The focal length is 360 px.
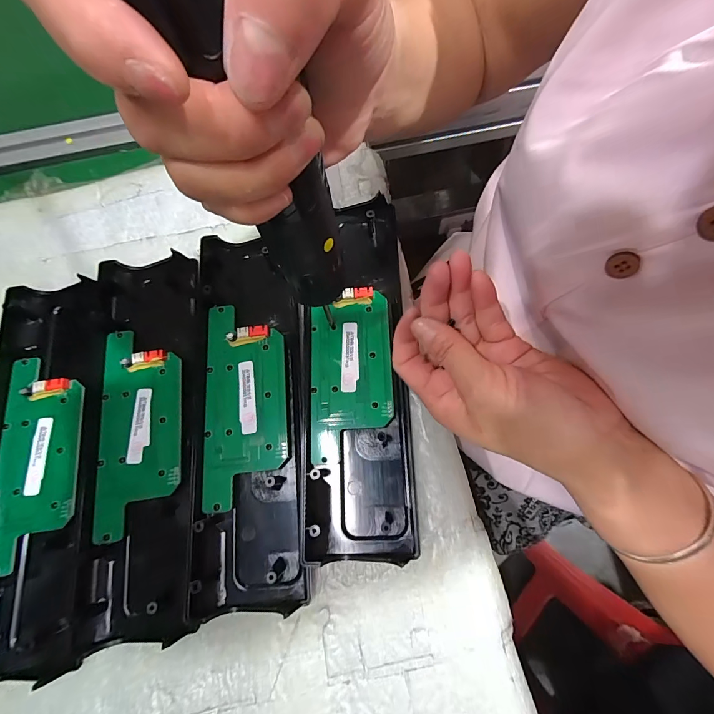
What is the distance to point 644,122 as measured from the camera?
123 millimetres

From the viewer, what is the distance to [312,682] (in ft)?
0.66

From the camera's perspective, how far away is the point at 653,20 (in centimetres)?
12.4

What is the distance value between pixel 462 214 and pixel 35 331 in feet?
3.34

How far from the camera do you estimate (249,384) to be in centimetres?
24.2

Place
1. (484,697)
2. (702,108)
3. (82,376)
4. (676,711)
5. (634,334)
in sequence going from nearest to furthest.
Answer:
1. (702,108)
2. (634,334)
3. (484,697)
4. (82,376)
5. (676,711)

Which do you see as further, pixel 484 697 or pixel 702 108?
pixel 484 697

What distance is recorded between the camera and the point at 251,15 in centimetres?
7.5

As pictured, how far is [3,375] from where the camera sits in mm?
253

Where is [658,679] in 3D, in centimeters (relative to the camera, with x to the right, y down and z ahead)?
(31.6, 33.8, 37.4)

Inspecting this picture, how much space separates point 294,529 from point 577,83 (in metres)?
0.27

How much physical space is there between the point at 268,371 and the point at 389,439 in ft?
0.31

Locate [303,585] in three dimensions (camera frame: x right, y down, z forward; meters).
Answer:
(-0.032, 0.137, 0.212)

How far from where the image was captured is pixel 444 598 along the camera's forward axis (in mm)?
207

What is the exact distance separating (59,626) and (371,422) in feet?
0.72

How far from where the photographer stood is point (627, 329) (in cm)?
14.7

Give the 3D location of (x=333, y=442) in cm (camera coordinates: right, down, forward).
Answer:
(-1.5, 5.5, 22.9)

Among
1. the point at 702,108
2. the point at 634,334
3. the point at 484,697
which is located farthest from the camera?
the point at 484,697

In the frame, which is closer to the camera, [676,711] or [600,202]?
[600,202]

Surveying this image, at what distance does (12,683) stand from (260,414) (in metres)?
0.20

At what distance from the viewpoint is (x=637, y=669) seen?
15.65 inches

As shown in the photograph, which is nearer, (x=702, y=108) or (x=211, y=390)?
(x=702, y=108)

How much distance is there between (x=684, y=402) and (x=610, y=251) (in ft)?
0.22
